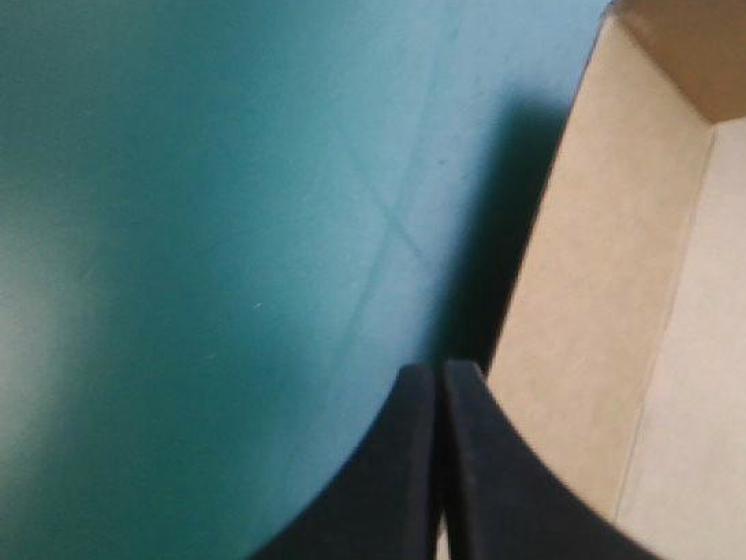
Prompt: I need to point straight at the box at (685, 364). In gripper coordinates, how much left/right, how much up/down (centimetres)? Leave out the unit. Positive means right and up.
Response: [11.4, -9.0]

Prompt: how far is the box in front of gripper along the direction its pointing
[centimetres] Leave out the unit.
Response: 16.3

